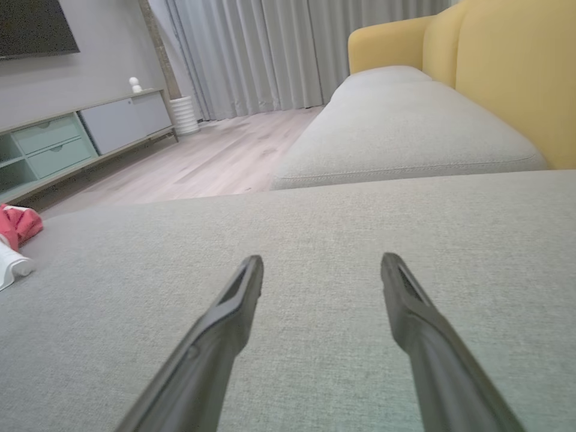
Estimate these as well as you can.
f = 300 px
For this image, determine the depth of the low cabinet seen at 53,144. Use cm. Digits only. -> 200.9
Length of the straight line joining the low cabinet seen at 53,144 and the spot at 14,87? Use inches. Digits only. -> 20.1
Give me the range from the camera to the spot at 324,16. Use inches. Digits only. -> 127.5
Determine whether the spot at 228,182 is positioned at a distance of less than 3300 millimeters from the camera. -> Yes.
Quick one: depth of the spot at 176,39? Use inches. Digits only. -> 144.7
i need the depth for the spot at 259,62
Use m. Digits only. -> 3.612
